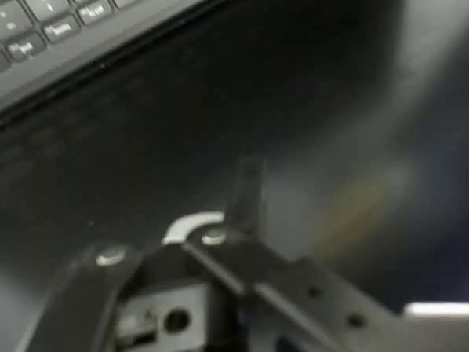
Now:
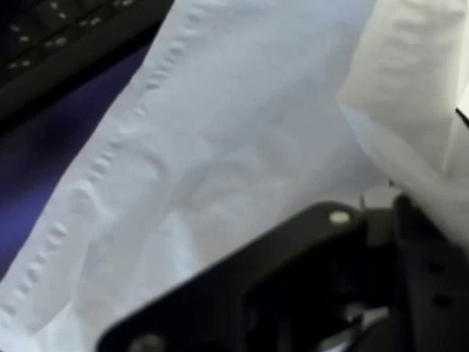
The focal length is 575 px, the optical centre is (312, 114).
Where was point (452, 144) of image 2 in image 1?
moved
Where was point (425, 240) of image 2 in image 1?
on the gripper
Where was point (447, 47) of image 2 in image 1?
out of view
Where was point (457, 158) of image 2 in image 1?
moved
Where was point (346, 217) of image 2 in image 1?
on the gripper
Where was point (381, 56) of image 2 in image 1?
out of view
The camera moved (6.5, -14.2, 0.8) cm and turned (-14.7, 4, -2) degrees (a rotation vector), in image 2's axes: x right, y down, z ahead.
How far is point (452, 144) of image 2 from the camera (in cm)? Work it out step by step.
In image 1: it moved, so can't triangulate
Depth ≈ 14.2 cm
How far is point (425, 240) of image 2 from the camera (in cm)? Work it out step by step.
In image 1: it moves with the camera, so can't triangulate
Depth ≈ 10.7 cm
